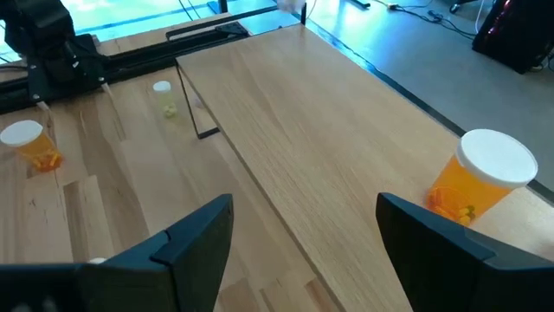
Q: distance camera point (535,164)
A: About 17.0 cm.
Q: Checking: how far is point (27,29) from my camera right now?
A: 43.5 cm from the camera.
Q: Taking depth into account, what's the distance between point (27,29) and point (378,58)?
A: Straight line: 204.2 cm.
Q: Give me the depth of point (262,36).
A: 39.2 cm from the camera.
Q: So how far away from us is point (4,256) in this picture?
A: About 33.5 cm from the camera.
Q: Please report the distance between the lens and point (378,58).
A: Somewhere near 206.0 cm.
